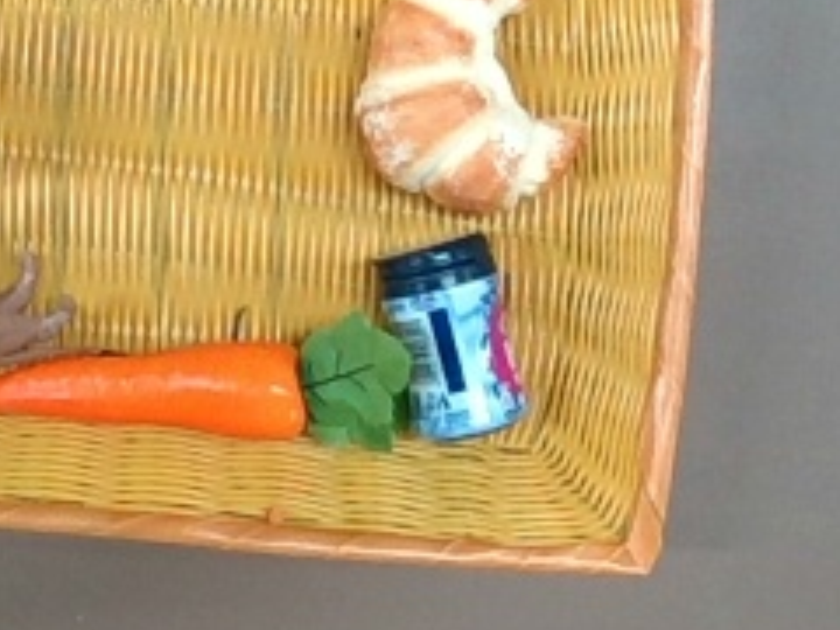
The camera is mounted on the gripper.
The estimated depth of the croissant from the camera is 52.2 cm.
Along the camera's viewing axis, the carrot is 55.1 cm out.
The estimated length of the small blue-labelled can is 7.8 cm.
The real-world width of the small blue-labelled can is close to 3.8 cm.
